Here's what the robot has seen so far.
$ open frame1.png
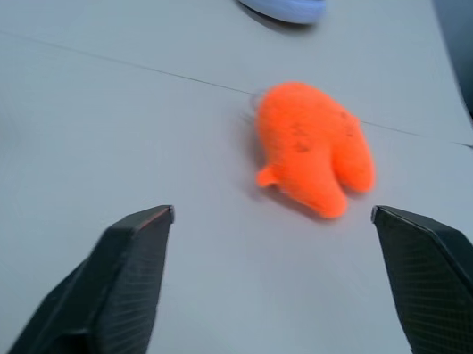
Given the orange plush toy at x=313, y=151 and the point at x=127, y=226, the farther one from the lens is the orange plush toy at x=313, y=151.
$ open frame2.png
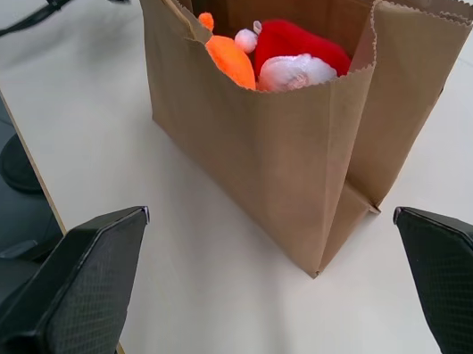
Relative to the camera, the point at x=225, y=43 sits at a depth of 10.1 inches.
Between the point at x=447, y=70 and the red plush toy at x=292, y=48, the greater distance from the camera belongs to the red plush toy at x=292, y=48.
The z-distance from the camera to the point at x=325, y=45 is 8.5 inches.
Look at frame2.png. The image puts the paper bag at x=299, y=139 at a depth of 5.6 inches.
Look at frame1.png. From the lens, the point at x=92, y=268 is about 2.6 inches away.
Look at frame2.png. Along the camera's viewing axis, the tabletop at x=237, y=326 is 8.2 inches out.
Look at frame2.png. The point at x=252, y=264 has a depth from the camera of 9.1 inches.
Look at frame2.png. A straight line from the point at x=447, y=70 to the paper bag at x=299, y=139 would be 2.7 inches long.
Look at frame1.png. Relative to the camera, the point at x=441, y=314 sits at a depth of 2.6 inches.
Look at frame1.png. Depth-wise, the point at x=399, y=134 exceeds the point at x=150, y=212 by 8.7 inches.
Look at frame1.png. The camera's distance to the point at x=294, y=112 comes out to 9.2 inches.
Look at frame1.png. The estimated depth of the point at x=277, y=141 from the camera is 9.0 inches.
